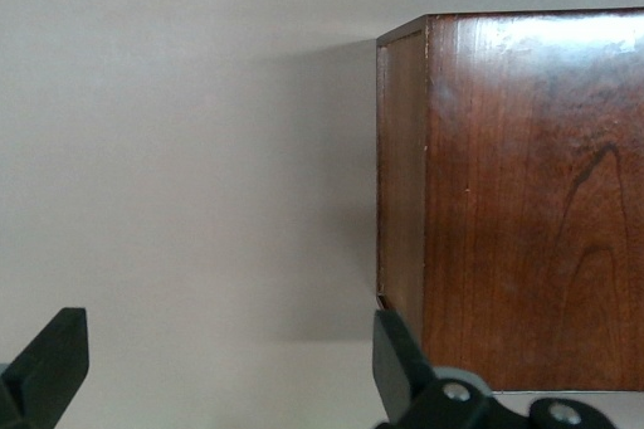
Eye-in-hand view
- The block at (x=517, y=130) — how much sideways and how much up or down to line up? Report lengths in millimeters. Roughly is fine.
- That's 231 mm right and 58 mm up.
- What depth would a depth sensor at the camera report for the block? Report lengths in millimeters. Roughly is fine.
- The depth is 417 mm.
